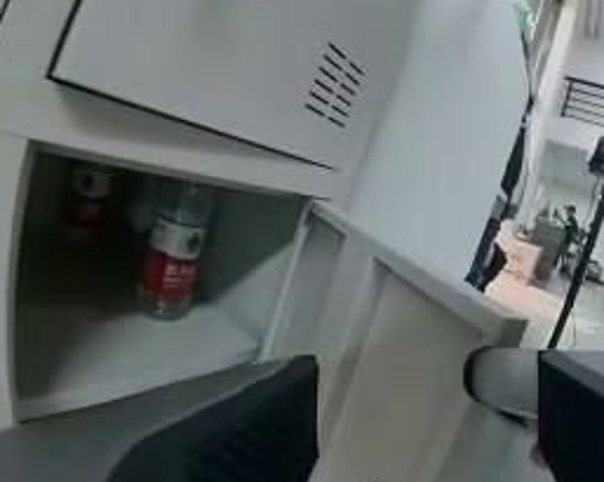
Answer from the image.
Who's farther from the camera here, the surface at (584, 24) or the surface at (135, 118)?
surface at (584, 24)
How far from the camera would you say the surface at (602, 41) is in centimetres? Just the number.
389.4
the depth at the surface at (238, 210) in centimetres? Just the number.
46.4
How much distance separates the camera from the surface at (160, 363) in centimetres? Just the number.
37.6
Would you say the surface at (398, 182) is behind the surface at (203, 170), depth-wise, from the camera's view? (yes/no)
yes
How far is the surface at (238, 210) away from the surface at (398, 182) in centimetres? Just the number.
20.4
